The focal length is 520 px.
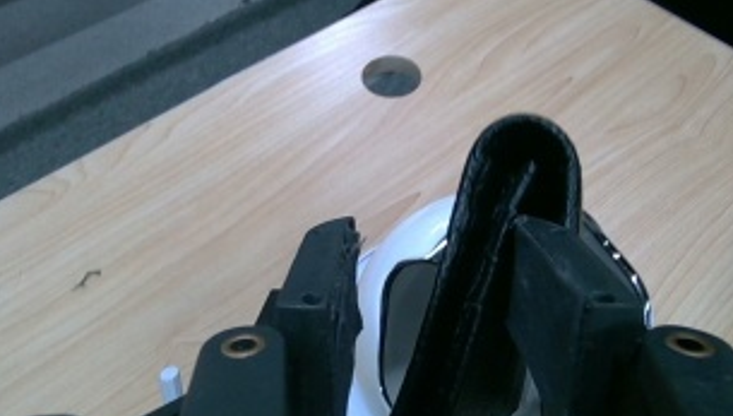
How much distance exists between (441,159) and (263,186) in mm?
129

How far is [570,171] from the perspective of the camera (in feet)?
0.35

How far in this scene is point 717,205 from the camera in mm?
356

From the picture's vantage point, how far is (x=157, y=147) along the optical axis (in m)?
0.39

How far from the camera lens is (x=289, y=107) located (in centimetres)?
41.2

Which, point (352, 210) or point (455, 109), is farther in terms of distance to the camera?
point (455, 109)

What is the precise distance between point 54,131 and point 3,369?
101.0cm

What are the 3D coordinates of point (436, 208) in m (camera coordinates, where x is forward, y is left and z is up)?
(0.227, -0.031, 0.000)

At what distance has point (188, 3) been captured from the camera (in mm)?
1398

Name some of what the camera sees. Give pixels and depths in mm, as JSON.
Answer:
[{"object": "dish", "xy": [395, 270], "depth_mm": 209}, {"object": "wallet", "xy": [498, 258], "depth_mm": 102}, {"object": "plug", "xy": [395, 75], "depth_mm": 429}]

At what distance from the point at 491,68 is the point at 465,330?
0.37m

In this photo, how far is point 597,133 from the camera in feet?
1.29

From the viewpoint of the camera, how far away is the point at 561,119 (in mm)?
403

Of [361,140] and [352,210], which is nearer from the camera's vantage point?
[352,210]

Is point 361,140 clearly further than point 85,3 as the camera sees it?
No

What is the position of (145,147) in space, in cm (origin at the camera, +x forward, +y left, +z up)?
(39.2, 16.4, 4.4)

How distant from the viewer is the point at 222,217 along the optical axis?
357 millimetres

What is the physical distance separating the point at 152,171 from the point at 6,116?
104.3cm
